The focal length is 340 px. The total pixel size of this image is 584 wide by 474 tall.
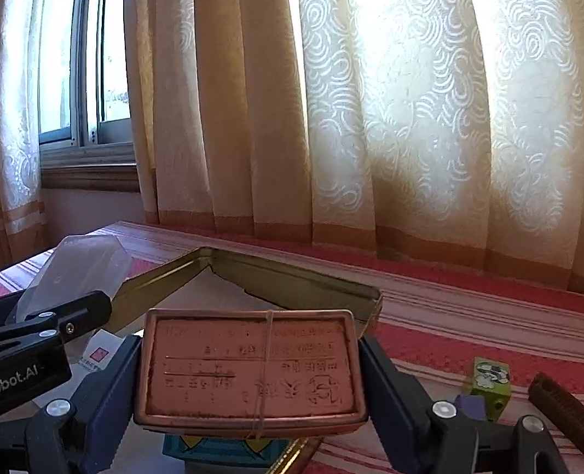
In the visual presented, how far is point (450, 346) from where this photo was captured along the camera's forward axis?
27.4 cm

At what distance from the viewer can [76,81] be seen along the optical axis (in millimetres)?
694

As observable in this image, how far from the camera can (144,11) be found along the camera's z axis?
0.46 m

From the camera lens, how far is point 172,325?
0.10 meters

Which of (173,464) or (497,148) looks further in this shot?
(497,148)

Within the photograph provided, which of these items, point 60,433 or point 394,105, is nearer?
point 60,433

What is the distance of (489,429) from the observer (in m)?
0.07

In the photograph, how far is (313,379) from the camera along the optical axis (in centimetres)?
9.8

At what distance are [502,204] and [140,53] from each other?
614 millimetres

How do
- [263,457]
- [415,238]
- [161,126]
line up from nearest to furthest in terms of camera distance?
[263,457], [415,238], [161,126]

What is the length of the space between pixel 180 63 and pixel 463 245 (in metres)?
0.48

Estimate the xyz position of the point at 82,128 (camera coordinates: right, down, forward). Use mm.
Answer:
(-548, -300, 739)

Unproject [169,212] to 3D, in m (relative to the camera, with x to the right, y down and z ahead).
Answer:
(-0.217, -0.044, 0.572)

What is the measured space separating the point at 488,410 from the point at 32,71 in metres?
1.08

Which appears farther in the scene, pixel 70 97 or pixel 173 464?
pixel 70 97

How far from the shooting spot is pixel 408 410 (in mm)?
75

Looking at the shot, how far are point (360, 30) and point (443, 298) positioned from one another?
358 millimetres

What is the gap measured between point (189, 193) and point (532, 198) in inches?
20.47

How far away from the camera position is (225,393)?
0.09 meters

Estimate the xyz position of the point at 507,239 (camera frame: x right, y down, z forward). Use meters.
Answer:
(0.300, 0.000, 0.396)

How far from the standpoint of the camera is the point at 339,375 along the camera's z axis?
0.327 feet

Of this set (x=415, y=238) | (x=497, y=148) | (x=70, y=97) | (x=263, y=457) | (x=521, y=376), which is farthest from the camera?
(x=70, y=97)

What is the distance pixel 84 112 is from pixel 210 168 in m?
0.53
